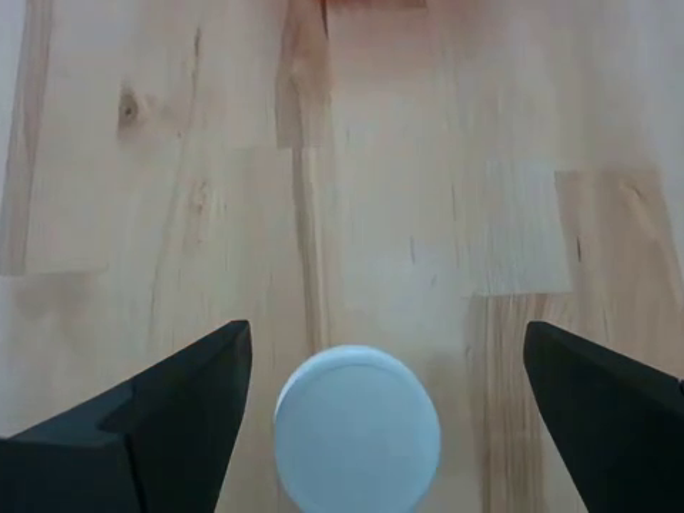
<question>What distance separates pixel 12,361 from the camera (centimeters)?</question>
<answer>It's 18.6 centimeters away.</answer>
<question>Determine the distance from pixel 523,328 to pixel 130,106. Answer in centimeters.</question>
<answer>About 19.8 centimeters, straight-line.</answer>
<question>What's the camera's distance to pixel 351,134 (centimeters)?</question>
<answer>Looks like 20.6 centimeters.</answer>
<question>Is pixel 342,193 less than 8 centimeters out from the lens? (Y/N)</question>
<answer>N</answer>
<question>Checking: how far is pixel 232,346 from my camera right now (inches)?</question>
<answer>Pixel 232,346 sits about 3.6 inches away.</answer>
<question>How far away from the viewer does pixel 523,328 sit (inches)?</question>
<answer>7.5 inches.</answer>
